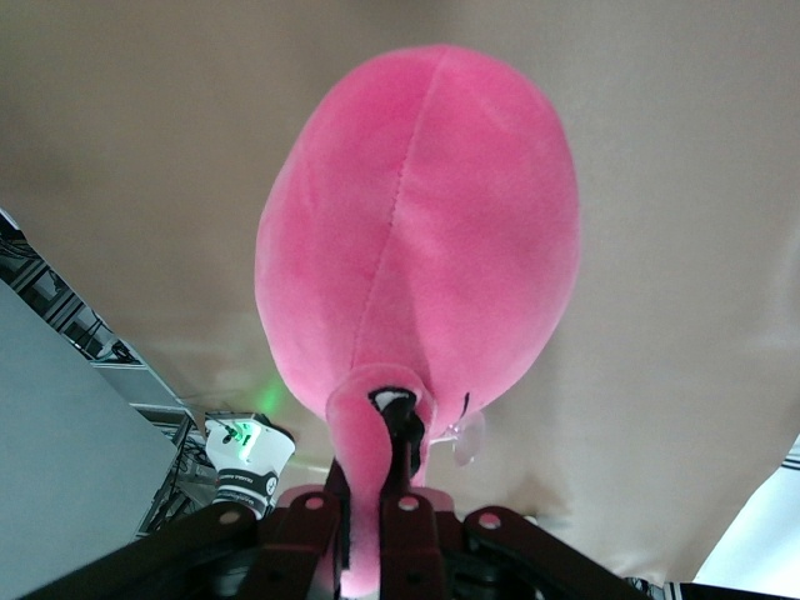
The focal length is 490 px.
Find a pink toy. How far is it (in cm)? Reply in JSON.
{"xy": [418, 246], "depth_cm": 16.3}
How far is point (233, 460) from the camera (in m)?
1.067
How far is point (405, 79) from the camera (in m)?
0.184
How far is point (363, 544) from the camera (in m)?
0.132
